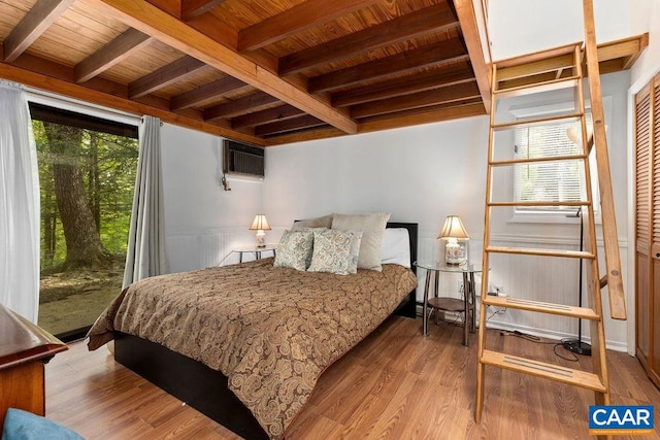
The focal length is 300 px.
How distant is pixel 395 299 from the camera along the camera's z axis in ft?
8.47

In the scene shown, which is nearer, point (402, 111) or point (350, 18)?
point (350, 18)

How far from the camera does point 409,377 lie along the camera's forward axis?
6.86ft

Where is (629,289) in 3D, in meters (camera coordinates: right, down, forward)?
(2.38, 0.55, 2.40)

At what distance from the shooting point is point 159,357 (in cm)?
195

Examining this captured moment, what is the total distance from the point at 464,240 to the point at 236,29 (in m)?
2.69

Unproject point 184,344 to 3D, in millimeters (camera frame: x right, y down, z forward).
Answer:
(-837, 715, 1737)

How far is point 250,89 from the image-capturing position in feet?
9.50

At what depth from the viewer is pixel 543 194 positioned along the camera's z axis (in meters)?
2.79

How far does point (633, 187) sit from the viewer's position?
2.34m

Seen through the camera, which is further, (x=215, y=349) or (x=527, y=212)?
(x=527, y=212)

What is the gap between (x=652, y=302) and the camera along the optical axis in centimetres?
201

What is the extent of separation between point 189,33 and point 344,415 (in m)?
2.40

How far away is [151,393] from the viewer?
191 cm

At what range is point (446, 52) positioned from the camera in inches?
85.7

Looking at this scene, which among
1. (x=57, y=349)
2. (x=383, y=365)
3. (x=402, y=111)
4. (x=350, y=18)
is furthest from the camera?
(x=402, y=111)

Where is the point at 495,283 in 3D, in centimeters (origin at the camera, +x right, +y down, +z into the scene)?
(160, 62, 294)

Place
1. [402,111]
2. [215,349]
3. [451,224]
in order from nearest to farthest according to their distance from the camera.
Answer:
[215,349]
[451,224]
[402,111]

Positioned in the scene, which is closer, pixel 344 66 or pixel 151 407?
pixel 151 407

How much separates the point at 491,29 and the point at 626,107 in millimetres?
1276

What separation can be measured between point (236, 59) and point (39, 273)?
2.35 meters

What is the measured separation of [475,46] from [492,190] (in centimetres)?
155

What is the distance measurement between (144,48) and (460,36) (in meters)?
2.28
